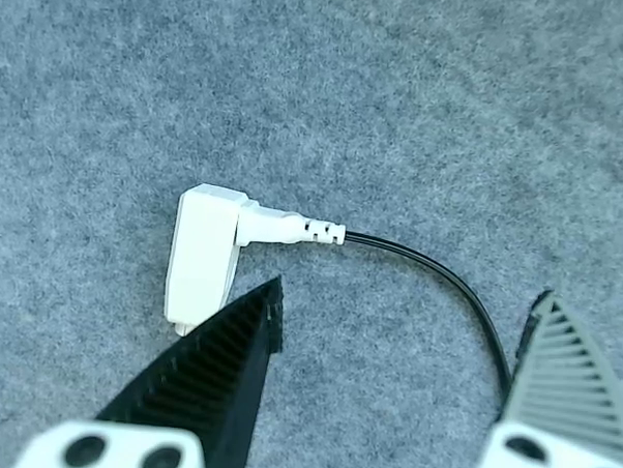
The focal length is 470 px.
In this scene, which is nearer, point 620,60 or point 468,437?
point 620,60

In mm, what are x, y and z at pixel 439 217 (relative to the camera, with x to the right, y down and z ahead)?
(47, -6, 173)

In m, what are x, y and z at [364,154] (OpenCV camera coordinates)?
(0.020, -0.029, 0.172)

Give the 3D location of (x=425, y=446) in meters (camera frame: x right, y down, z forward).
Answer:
(0.046, 0.085, 0.188)

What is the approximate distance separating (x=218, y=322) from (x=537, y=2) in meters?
0.147

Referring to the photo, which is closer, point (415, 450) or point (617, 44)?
point (617, 44)

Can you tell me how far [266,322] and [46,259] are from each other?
0.405ft

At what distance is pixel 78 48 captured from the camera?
0.581ft

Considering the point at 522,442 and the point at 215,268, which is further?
the point at 215,268

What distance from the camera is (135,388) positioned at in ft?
0.291

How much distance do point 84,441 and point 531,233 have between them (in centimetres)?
15.4

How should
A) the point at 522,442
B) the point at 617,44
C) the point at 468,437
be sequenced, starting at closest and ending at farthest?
1. the point at 522,442
2. the point at 617,44
3. the point at 468,437

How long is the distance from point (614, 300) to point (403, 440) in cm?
9.5

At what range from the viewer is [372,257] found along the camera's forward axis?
17.8 cm

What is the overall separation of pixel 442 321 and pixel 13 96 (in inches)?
7.42

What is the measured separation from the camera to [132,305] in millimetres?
193

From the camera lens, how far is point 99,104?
0.180 m

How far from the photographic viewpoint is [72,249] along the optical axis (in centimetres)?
19.1

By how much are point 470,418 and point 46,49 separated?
0.714 ft

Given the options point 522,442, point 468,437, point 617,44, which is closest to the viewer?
point 522,442

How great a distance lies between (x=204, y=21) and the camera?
0.171m

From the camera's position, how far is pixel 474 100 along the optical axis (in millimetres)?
165

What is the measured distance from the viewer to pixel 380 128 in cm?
17.0
